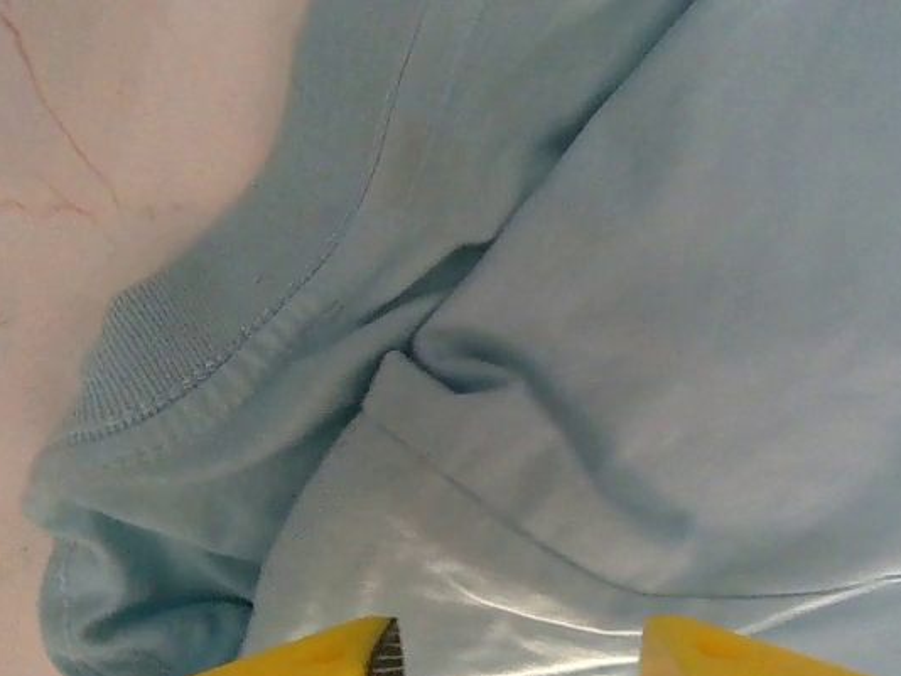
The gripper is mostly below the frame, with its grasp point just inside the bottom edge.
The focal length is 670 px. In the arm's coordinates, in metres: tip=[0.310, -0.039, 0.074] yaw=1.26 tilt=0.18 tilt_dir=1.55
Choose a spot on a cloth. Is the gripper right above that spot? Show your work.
Cloth: pixel (603, 316)
Going straight down, the gripper lands at: (477, 482)
Offset right in the picture ≈ 0.028 m
Offset up in the picture ≈ 0.032 m
Picture right, in the arm's axes = (cos(yaw), sin(yaw)) = (cos(1.26), sin(1.26)) = (0.306, 0.952)
Picture up, in the arm's axes = (-sin(yaw), cos(yaw)) = (-0.952, 0.306)
Move = offset right * picture right + offset up * picture up = 0.028 * (0.306, 0.952) + 0.032 * (-0.952, 0.306) = (-0.022, 0.036) m
New position = tip + move = (0.310, -0.039) + (-0.022, 0.036) = (0.288, -0.003) m
Length of the move = sqrt((-0.022)^2 + 0.036^2) = 0.042 m
Lined up (within 0.02 m)? 0.042 >= 0.02, so no
